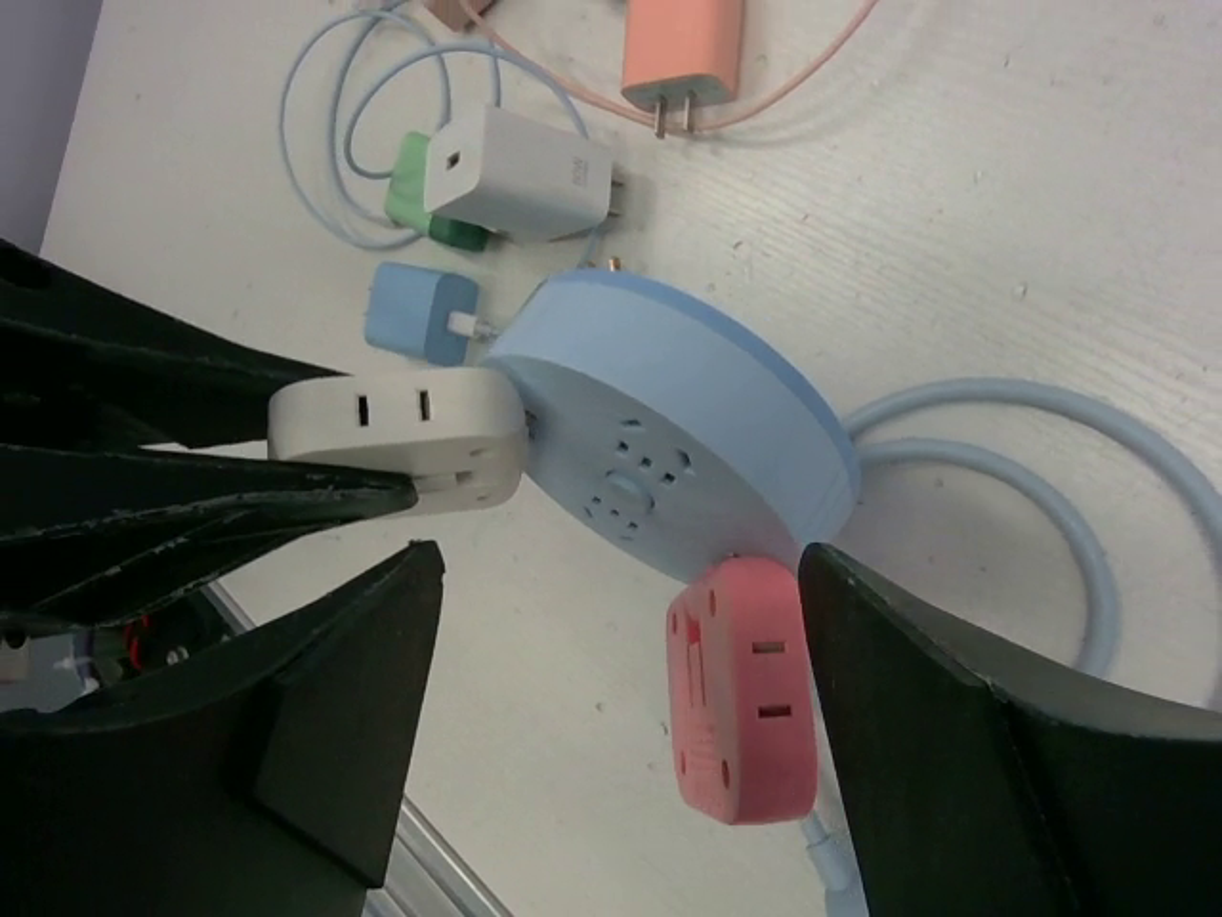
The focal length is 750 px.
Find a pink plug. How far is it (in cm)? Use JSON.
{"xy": [745, 700], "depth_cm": 15.4}
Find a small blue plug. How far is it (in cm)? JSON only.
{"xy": [419, 306], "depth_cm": 33.4}
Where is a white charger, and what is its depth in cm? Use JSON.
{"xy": [526, 170], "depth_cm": 26.9}
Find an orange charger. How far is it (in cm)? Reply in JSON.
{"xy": [684, 44], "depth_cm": 26.9}
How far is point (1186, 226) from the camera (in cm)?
21.7
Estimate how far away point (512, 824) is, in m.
0.34
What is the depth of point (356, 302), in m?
0.40
